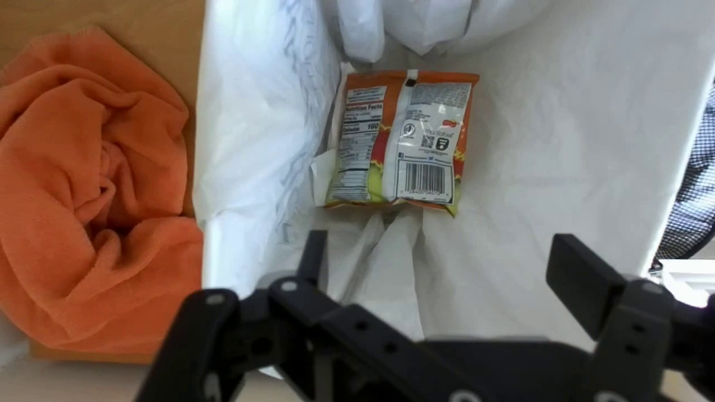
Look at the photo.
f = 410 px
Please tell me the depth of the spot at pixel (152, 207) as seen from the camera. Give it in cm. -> 48.7cm
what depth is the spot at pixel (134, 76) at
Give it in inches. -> 18.8in
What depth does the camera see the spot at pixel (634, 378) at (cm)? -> 7.4cm
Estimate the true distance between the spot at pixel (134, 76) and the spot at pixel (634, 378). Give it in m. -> 0.540m
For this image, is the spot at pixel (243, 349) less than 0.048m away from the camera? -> no
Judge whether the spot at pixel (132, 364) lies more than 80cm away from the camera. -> no
